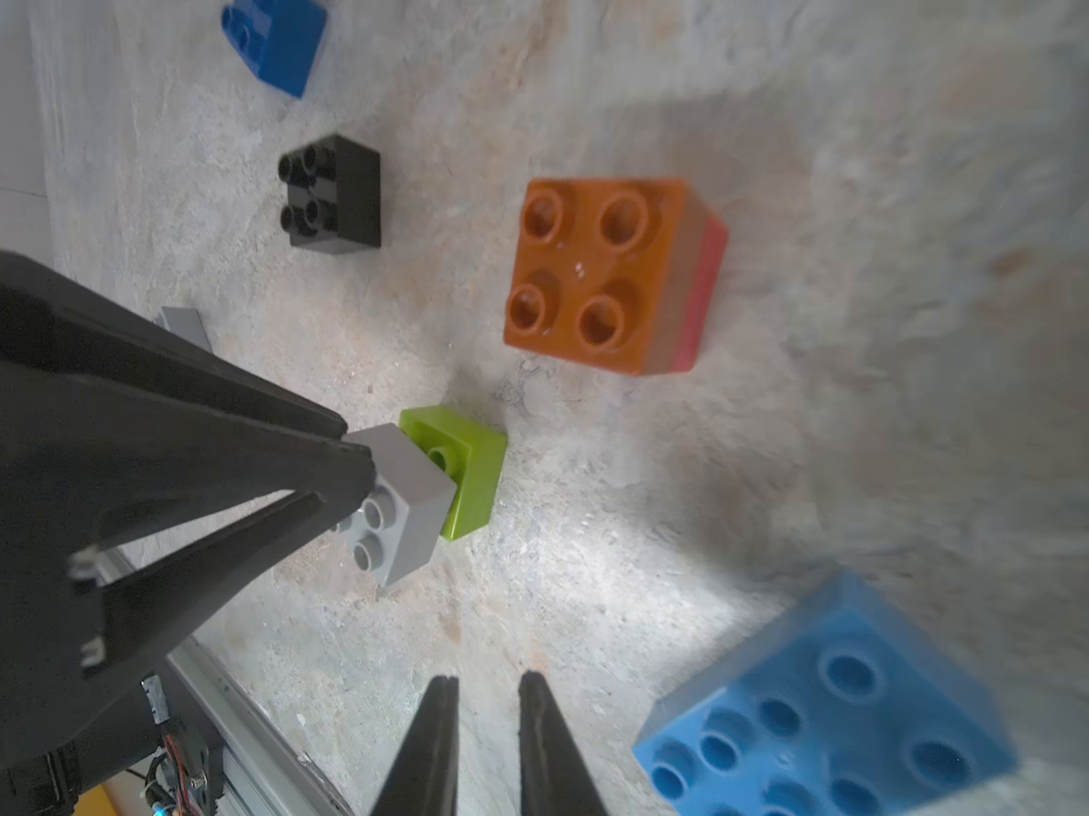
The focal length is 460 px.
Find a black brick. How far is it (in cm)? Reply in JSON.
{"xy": [332, 192], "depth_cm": 16.5}
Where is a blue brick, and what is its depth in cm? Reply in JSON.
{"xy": [275, 42], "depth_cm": 18.2}
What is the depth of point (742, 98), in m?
0.10
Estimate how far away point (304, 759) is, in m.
0.27
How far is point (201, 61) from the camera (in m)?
0.25
